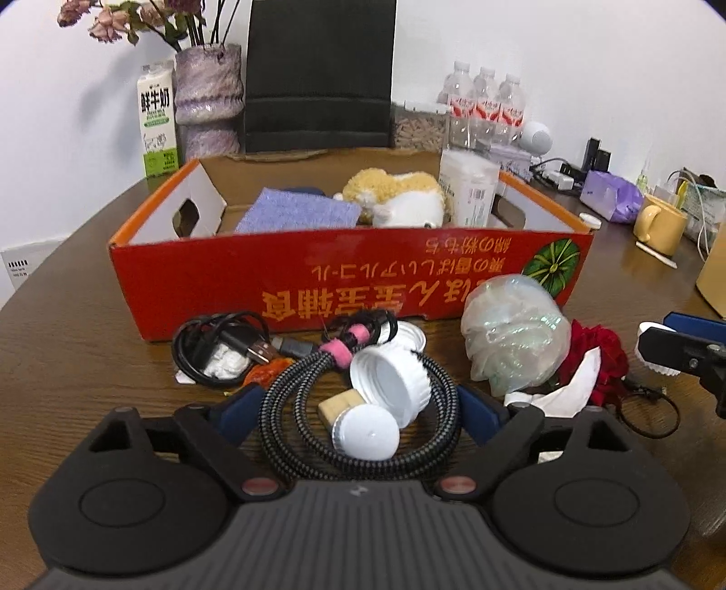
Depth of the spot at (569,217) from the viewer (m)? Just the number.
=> 0.236
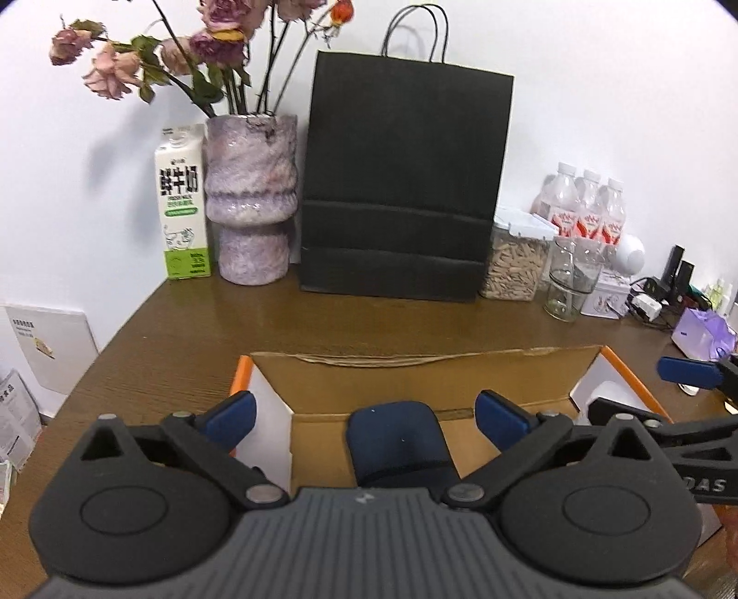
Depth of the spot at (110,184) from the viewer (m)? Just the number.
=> 0.501
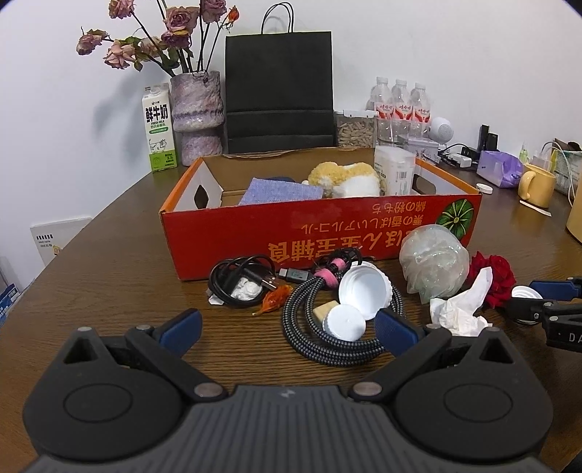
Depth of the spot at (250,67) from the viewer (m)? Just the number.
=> 0.543
